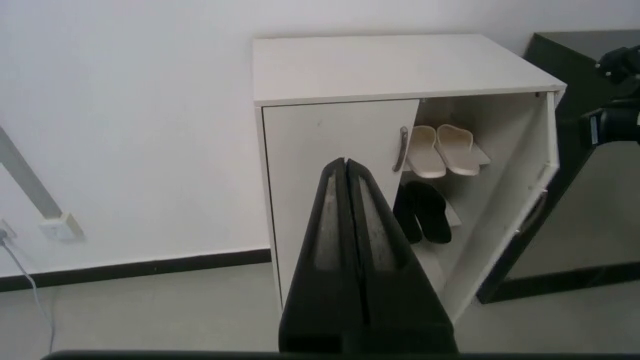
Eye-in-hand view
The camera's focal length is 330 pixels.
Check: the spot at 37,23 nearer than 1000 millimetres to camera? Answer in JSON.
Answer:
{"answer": true}
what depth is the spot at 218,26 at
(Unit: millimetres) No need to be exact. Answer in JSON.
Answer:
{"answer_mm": 731}
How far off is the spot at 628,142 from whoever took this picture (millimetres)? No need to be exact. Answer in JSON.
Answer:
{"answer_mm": 752}
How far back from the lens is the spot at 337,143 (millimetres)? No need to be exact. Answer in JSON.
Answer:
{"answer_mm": 600}
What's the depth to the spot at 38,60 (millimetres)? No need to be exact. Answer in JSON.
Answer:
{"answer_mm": 715}
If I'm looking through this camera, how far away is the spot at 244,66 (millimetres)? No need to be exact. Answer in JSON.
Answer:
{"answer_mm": 799}
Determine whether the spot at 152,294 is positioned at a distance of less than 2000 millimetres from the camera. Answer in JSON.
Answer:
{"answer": true}
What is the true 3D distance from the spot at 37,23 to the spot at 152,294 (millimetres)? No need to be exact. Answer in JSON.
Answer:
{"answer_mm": 916}
